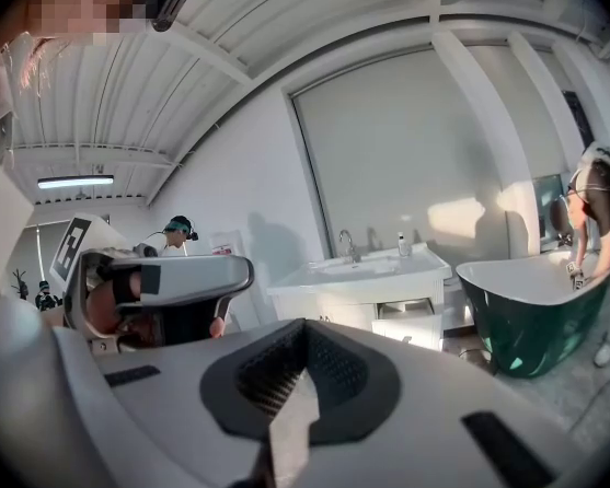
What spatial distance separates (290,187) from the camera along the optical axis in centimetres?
133.7

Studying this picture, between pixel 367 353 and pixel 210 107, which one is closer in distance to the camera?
pixel 367 353

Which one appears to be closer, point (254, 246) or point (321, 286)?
point (321, 286)

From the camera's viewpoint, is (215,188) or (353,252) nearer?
(353,252)

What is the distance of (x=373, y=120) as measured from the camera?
1.09m

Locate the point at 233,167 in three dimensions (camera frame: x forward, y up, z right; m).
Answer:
(1.614, 0.812, -0.768)

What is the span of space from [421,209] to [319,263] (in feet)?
2.89

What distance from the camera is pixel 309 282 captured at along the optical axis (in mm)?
912

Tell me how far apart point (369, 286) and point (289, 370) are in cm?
68.2

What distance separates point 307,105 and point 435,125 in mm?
1139

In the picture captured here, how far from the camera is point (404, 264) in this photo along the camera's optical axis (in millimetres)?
834

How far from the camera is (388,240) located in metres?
1.18

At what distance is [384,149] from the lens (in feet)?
3.58

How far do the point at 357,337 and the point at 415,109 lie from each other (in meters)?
1.62

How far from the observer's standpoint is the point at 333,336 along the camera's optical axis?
85 millimetres

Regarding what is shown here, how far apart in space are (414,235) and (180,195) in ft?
10.27

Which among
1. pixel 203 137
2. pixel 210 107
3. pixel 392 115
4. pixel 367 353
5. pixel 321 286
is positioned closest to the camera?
pixel 367 353

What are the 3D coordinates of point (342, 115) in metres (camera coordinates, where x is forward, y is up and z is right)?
(1.188, 1.109, 0.311)

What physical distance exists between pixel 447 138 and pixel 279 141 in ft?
4.49

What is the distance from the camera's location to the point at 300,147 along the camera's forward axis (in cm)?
130.6

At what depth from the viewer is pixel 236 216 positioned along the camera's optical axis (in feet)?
5.54

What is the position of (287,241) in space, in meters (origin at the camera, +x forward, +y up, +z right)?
(1.431, 0.023, -0.153)

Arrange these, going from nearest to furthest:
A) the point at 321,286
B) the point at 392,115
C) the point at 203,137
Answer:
the point at 321,286
the point at 392,115
the point at 203,137
